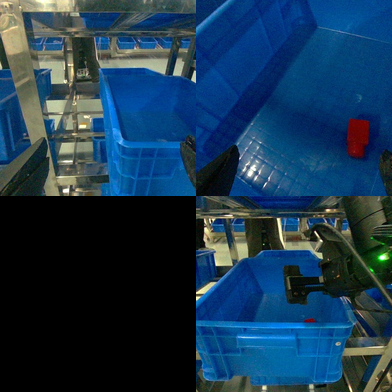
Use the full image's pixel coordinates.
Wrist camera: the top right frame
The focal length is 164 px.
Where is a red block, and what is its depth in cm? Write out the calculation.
Pixel: (358, 136)
Edges: (356, 158), (359, 119)
Span in pixels = √((359 − 356)² + (158 − 119)²) = 39 px
Physical span ≈ 6.1 cm
Distance from the camera = focal length × physical span ÷ span in pixels = 164 × 6.1 ÷ 39 = 25.7 cm
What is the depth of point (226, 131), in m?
0.33
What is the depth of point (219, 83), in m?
0.29
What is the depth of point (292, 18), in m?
0.41
